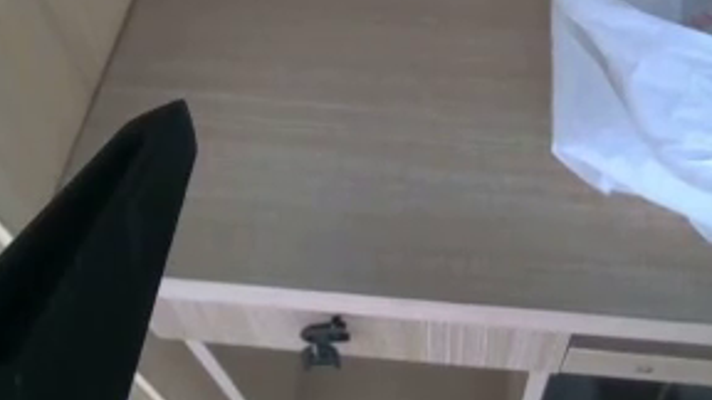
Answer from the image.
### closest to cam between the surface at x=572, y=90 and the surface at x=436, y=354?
The surface at x=572, y=90.

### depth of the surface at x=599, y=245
0.453 m.

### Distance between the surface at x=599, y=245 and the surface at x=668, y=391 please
0.728 m.

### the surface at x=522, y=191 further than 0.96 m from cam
No.

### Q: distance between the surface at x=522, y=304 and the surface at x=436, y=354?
0.115 m.

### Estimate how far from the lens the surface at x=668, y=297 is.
0.435 m.

